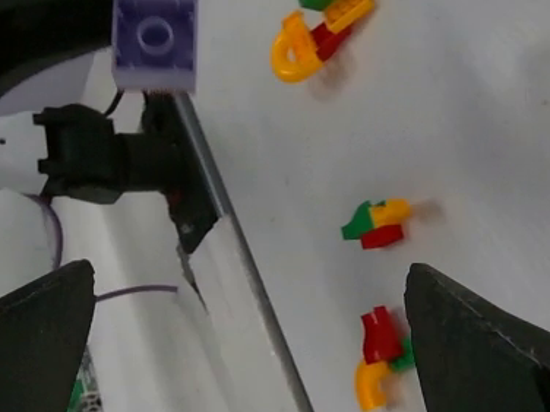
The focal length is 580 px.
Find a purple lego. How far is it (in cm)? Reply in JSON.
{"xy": [155, 21], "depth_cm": 21.9}
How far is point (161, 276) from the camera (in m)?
0.701
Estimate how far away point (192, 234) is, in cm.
59.4
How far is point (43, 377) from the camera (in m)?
0.115
